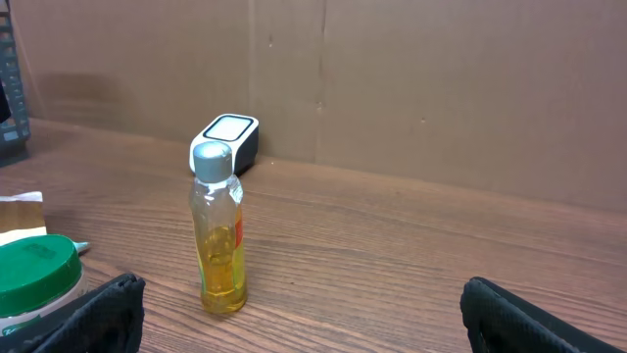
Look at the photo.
[request] Sweeping right in the camera image, does the gripper travel toward or away from the bottle located at <217, 195>?
[reply] away from
[request] Which edge of the image, left or right, should be trimmed inward to remove the bottle located at <217, 195> while keeping the green-lidded jar?
[reply] right
[request] Suppose the green-lidded jar and the silver cap located at <212, 152> swapped spots. In the image, which side of the silver cap located at <212, 152> would the green-lidded jar then be on: left or right?
[reply] right
[request] Splitting the image down the middle and listing items per half, on which half's list, right or left, does the silver cap located at <212, 152> not appear?
[reply] right
